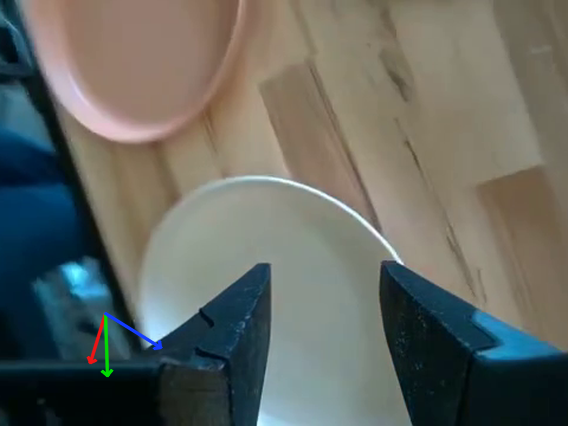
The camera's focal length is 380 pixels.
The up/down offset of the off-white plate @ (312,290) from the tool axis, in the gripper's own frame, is 8.1 cm down.
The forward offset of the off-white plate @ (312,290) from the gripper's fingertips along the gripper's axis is 12.5 cm.
